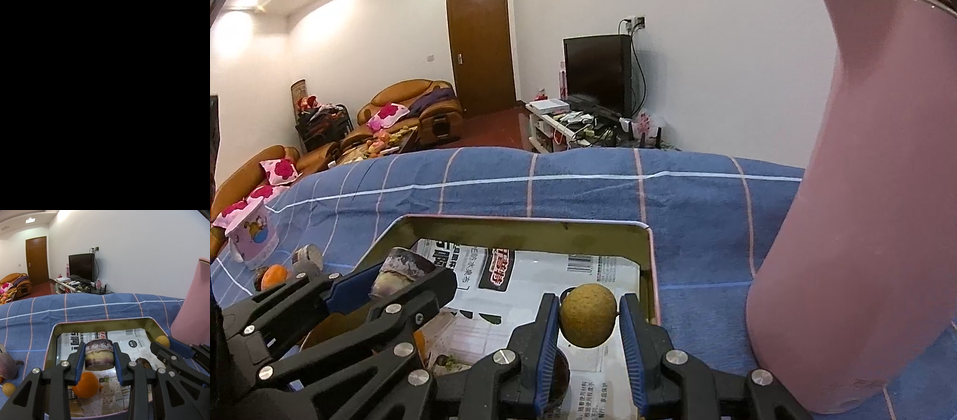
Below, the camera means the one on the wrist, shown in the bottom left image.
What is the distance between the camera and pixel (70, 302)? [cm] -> 21.6 centimeters
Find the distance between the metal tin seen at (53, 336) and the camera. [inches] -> 5.7 inches
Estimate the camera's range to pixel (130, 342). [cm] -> 19.8 centimeters
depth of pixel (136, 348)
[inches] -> 7.3 inches
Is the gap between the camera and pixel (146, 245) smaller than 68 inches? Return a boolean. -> true
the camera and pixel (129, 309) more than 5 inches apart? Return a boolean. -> true
